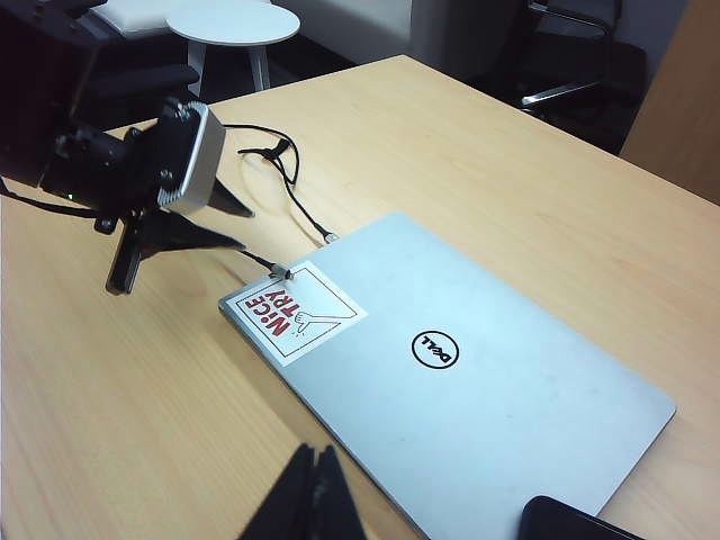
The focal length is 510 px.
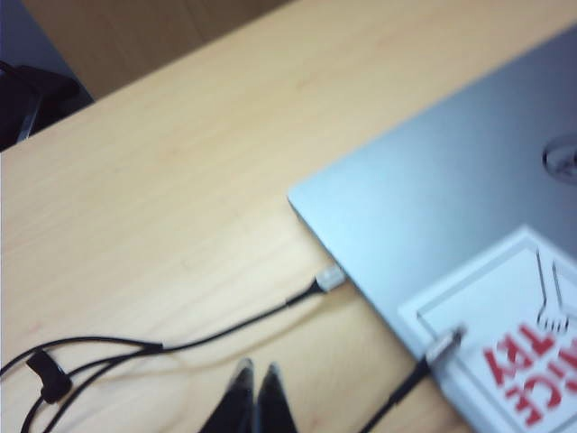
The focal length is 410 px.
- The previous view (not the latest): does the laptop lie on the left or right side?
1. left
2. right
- 2
